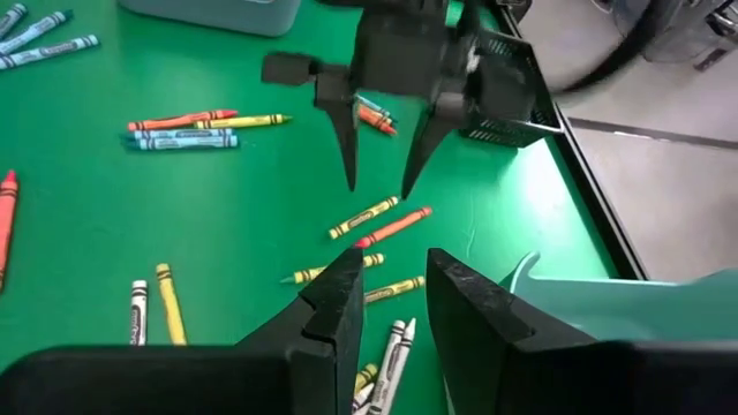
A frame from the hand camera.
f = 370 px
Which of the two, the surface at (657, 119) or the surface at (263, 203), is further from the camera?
surface at (657, 119)
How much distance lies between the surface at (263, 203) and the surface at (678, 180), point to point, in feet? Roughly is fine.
8
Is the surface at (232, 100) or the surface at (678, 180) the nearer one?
surface at (232, 100)
